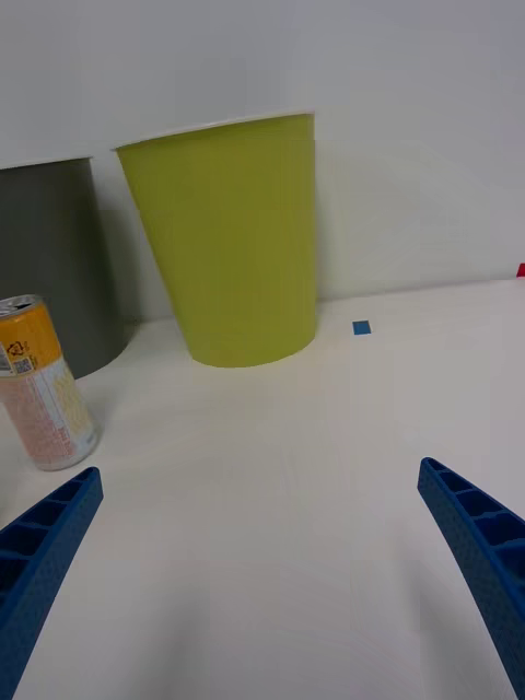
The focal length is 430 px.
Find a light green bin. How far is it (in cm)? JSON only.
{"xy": [232, 234], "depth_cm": 38.8}
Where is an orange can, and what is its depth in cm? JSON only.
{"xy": [35, 383], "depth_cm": 30.9}
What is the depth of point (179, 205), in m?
0.377
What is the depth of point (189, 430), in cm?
36.9
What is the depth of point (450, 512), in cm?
12.4
